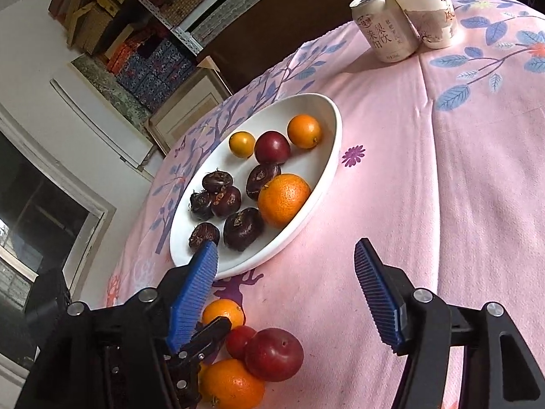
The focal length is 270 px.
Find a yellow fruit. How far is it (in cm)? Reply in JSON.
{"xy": [284, 195], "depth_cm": 20.4}
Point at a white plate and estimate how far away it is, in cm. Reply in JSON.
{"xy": [315, 164], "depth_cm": 26.8}
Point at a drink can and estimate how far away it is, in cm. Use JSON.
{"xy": [382, 20], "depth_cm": 25.8}
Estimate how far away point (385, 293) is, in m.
0.077
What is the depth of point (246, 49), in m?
1.120
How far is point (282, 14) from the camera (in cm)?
98.0
